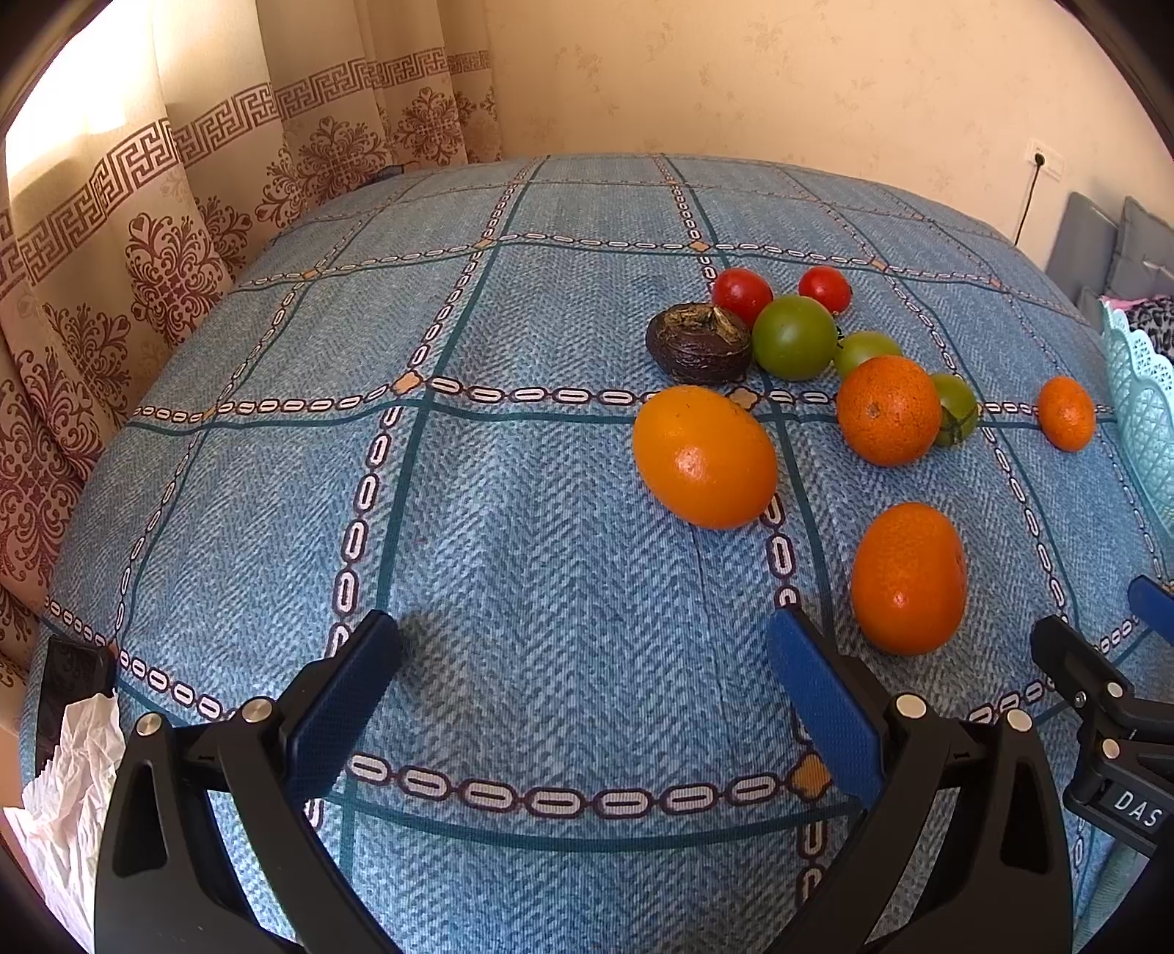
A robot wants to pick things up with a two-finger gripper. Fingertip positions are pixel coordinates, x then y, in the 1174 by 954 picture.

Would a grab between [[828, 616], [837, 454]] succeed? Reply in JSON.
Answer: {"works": false, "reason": "misses"}

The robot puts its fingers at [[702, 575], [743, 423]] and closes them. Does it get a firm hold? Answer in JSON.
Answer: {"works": true}

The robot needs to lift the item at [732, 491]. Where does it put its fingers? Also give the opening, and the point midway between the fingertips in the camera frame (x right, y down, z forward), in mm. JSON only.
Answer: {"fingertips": [[605, 422], [805, 531]], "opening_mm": 70, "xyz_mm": [35, -3, 129]}

